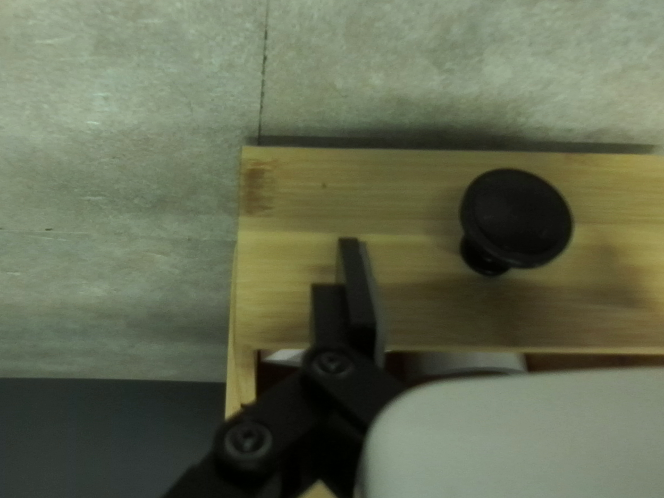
(1) Where along the depth axis is the spot at pixel column 634, row 486, counting from the camera (cm)? No need to be exact.
Solution: 7 cm
(2) Where along the depth axis is the spot at pixel column 460, row 49, counting from the camera (cm)? No need to be exact.
Solution: 17 cm
(3) Where along the depth axis is the spot at pixel column 185, row 376, counting from the camera (cm)? No need to be exact.
Solution: 52 cm
(4) Where along the depth axis is the spot at pixel column 465, row 407, counting from the camera (cm)? No need to be exact.
Solution: 8 cm
